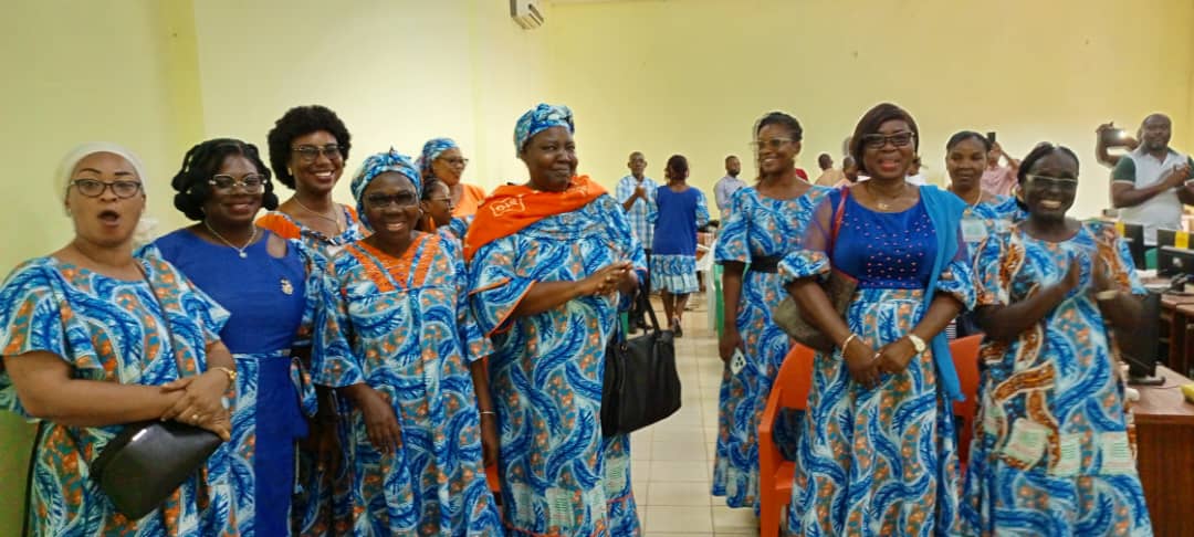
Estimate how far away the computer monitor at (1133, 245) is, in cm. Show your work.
Edges: (1122, 222), (1144, 268)
True size ≈ 26.9 cm
Size in the image = sqrt((1144 - 1122)^2 + (268 - 222)^2) = 51 px
Focal length ≈ 760 px
Depth = focal length * true size / size in the image = 760 * 26.9 / 51 = 400.9 cm
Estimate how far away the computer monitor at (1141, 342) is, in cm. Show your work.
Edges: (1147, 291), (1143, 383)
True size ≈ 30.5 cm
Size in the image = sqrt((1147 - 1143)^2 + (383 - 291)^2) = 92 px
Depth = focal length * true size / size in the image = 760 * 30.5 / 92 = 252.0 cm
